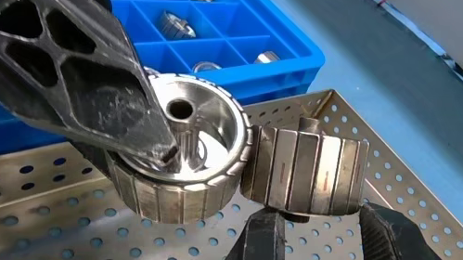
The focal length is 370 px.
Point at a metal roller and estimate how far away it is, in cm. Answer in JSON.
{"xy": [304, 172], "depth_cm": 9.7}
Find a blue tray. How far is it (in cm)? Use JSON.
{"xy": [238, 26], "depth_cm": 36.0}
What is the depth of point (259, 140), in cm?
10.0
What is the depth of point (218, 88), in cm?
10.3
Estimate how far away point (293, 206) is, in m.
0.098
